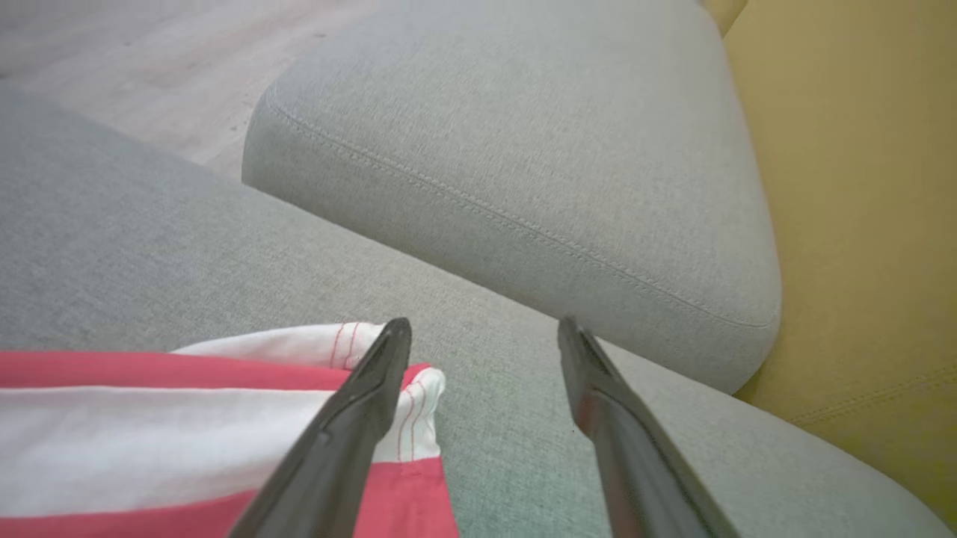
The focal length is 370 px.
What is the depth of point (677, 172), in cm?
37.0
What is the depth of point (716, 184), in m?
0.388
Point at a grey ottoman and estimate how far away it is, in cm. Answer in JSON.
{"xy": [524, 149], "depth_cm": 32.9}
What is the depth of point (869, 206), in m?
0.348
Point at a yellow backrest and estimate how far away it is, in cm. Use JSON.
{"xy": [859, 224], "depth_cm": 35.0}
